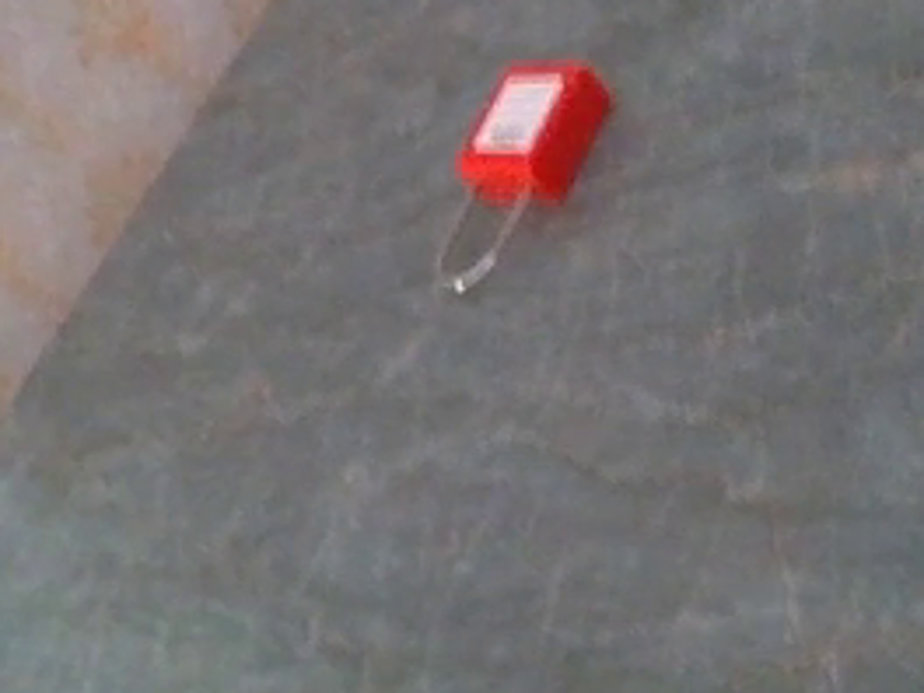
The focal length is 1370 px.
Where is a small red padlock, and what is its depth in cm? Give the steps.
Pixel: (526, 145)
Edge pixels: (451, 291), (570, 65)
Apparent size = sqrt((570 - 451)**2 + (291 - 65)**2) = 255 px
Actual size ~ 8.7 cm
Depth = focal length * actual size / apparent size = 1370 * 8.7 / 255 = 46.7 cm
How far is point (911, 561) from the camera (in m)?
0.321
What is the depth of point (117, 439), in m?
0.562
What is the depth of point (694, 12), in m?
0.475
